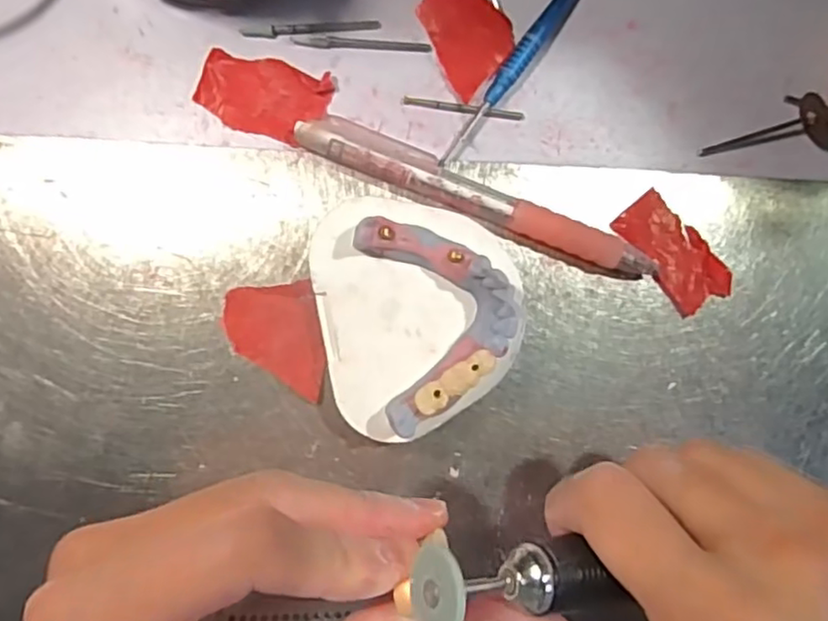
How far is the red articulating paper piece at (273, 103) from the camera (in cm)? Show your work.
Opposite edges: (198, 79), (326, 113)
Physical size across the line of sight ≈ 4.6 cm
Size in the image = √((326 - 198)² + (113 - 79)²) = 132 px
Focal length ≈ 650 px
Distance from the camera = focal length × physical size / size in the image = 650 × 4.6 / 132 = 22.7 cm
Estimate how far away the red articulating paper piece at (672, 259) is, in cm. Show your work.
Opposite edges: (643, 194), (726, 297)
Physical size across the line of sight ≈ 4.9 cm
Size in the image = √((726 - 643)² + (297 - 194)²) = 132 px
Distance from the camera = focal length × physical size / size in the image = 650 × 4.9 / 132 = 24.1 cm
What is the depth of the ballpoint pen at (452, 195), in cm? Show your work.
Opposite edges: (299, 123), (648, 275)
Physical size across the line of sight ≈ 13.5 cm
Size in the image = √((648 - 299)² + (275 - 123)²) = 381 px
Distance from the camera = focal length × physical size / size in the image = 650 × 13.5 / 381 = 23.0 cm
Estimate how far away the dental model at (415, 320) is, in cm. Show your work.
Opposite edges: (400, 200), (400, 444)
Physical size across the line of sight ≈ 8.1 cm
Size in the image = 444 - 200 = 244 px
Distance from the camera = focal length × physical size / size in the image = 650 × 8.1 / 244 = 21.6 cm
